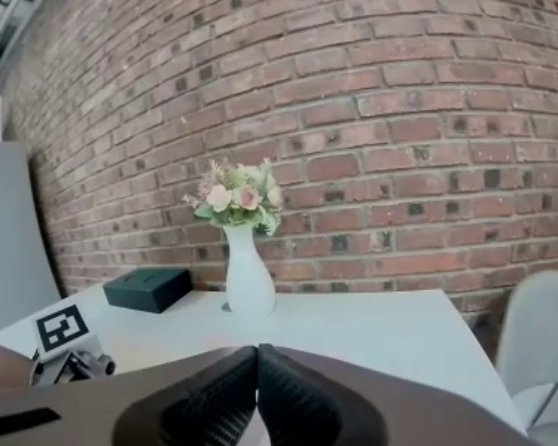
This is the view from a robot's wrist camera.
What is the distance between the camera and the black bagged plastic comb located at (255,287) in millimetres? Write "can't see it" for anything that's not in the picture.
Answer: can't see it
Do you have the brick wall in sight? Yes or no?
Answer: yes
